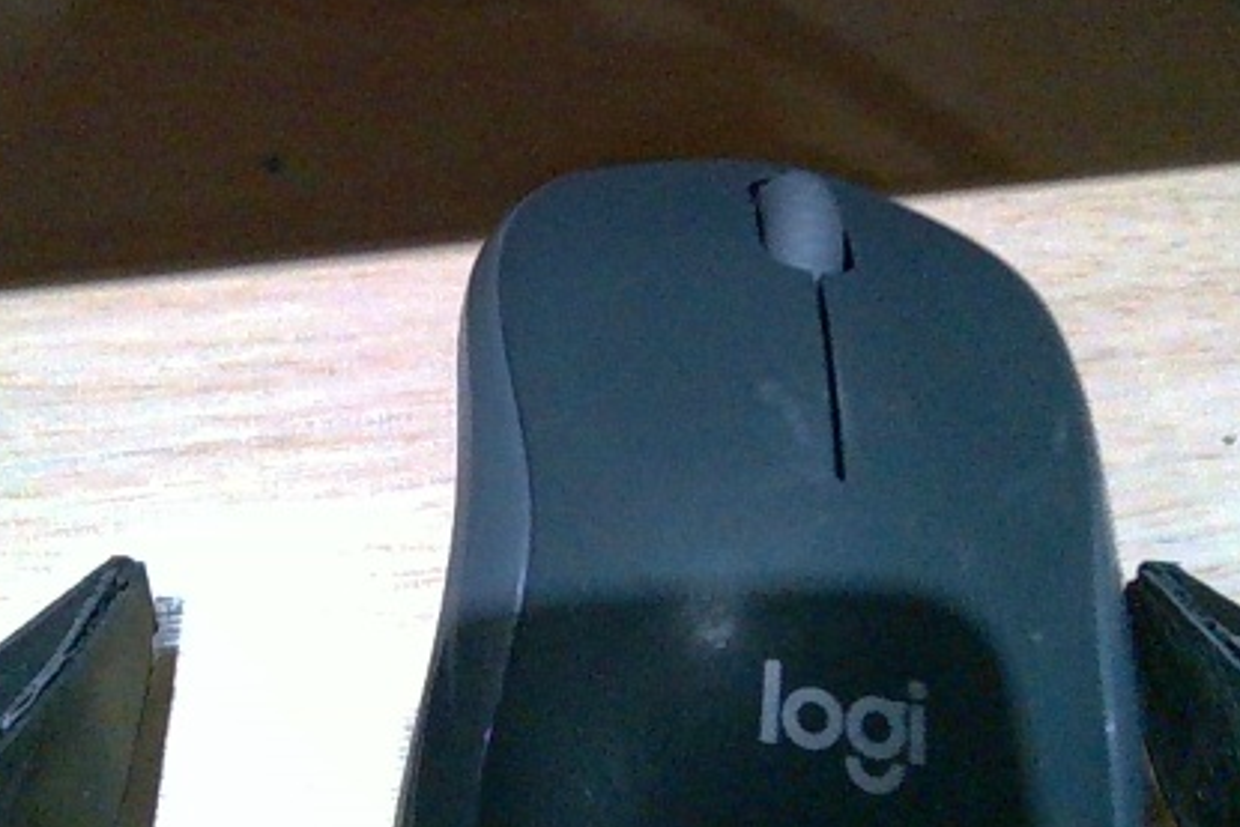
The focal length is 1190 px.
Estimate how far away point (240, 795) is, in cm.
10.2
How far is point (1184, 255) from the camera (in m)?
0.14
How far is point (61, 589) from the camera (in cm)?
10.9
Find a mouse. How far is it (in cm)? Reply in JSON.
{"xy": [769, 628], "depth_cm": 8.8}
